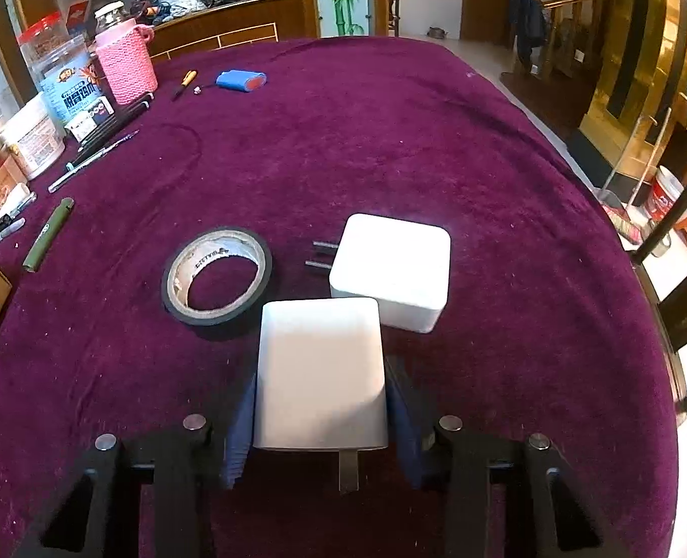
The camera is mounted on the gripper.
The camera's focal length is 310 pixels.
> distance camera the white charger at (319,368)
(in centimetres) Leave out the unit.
10.4
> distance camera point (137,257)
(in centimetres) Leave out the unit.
16.9
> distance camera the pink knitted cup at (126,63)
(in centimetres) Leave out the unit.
29.1
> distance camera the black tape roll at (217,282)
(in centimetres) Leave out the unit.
15.7
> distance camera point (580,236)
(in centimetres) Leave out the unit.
16.5
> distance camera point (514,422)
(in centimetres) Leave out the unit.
11.2
